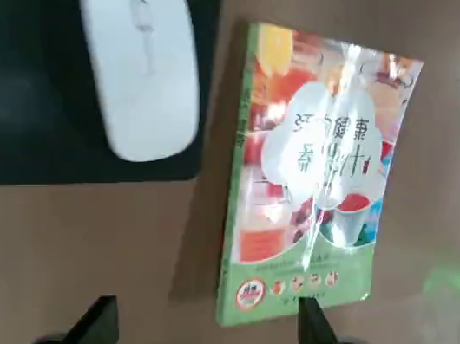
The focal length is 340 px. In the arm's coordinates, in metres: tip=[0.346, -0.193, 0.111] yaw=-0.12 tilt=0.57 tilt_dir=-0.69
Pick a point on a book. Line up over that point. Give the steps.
Book: at (324, 102)
Where the gripper would land: (146, 209)
Error right in the image ~ 0.149 m
Error up in the image ~ 0.066 m
Image right, in the arm's axes = (cos(yaw), sin(yaw)) = (cos(-0.12), sin(-0.12)) = (0.993, -0.120)
Image up, in the arm's axes = (-sin(yaw), cos(yaw)) = (0.120, 0.993)
Move = error right * image right + error up * image up = 0.149 * (0.993, -0.120) + 0.066 * (0.120, 0.993) = (0.156, 0.048) m
New position = tip + move = (0.346, -0.193) + (0.156, 0.048) = (0.502, -0.145) m
Distance to move = sqrt(0.156**2 + 0.048**2) = 0.163 m
Lined up before the move (within 0.02 m)? 0.163 >= 0.02, so no
